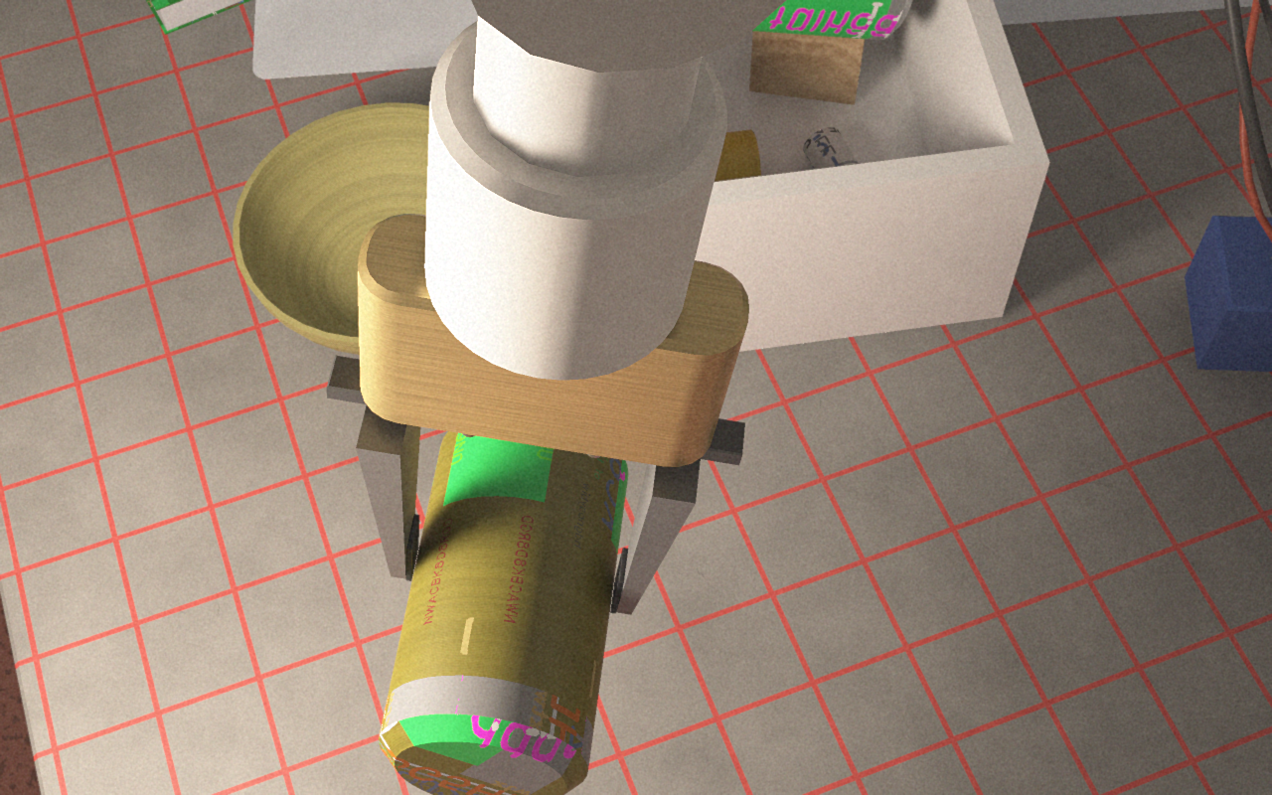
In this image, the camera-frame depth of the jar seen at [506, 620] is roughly 0.502 m.
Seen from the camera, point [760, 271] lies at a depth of 0.762 m.
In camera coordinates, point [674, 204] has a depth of 0.346 m.
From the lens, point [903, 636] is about 0.740 m away.
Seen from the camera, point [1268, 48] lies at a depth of 0.914 m.
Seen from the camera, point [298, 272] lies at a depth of 0.832 m.
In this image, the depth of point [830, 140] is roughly 0.854 m.
